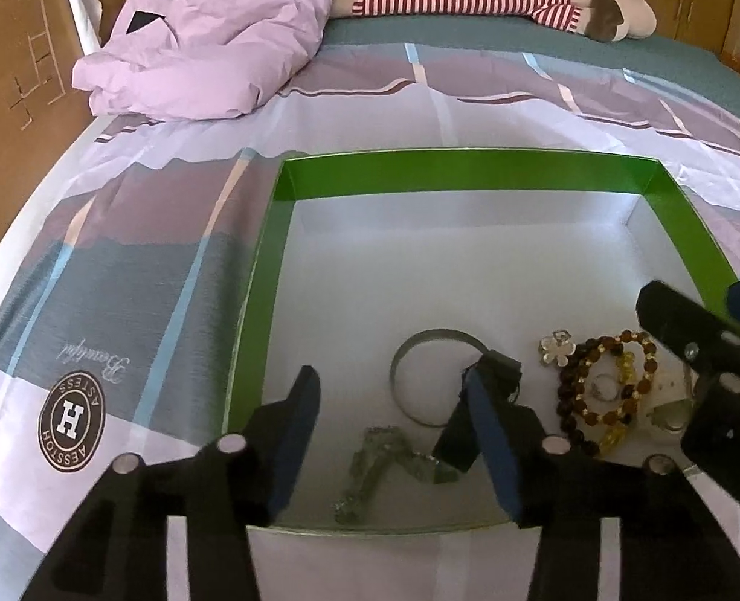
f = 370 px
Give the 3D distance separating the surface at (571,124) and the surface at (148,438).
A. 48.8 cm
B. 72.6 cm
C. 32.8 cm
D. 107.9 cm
A

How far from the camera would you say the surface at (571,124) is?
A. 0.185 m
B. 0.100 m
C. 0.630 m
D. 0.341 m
D

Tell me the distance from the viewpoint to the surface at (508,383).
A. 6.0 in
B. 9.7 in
A

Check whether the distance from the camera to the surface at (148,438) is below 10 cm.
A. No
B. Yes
A

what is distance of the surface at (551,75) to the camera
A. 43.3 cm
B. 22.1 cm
A

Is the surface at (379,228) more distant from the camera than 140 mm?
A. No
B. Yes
B

